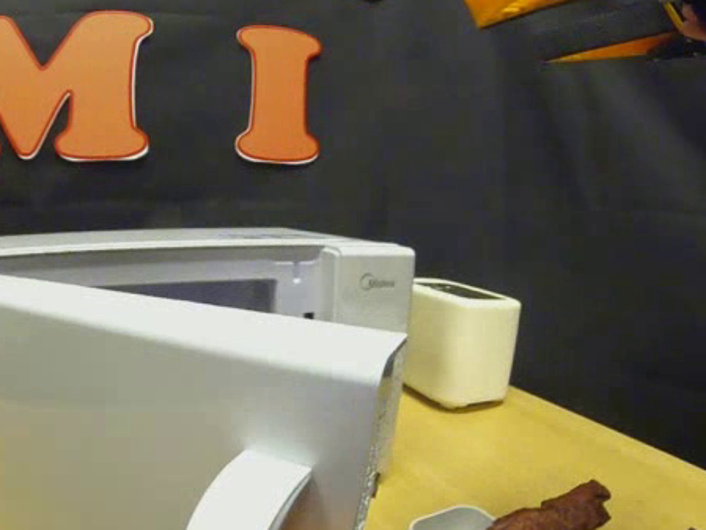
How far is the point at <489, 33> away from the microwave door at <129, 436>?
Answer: I get 131.5 cm.
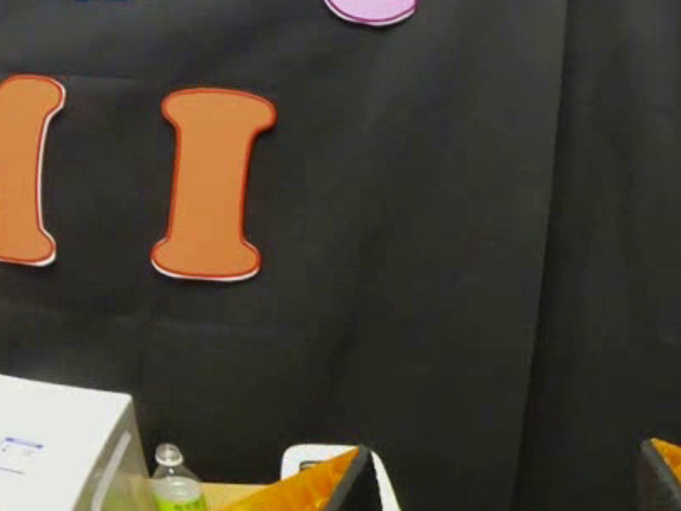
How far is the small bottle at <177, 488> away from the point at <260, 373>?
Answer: I get 30.0 cm.
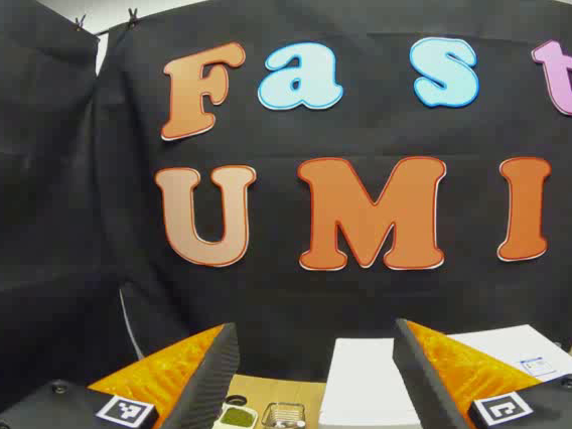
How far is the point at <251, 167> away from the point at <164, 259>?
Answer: I get 44.1 cm.
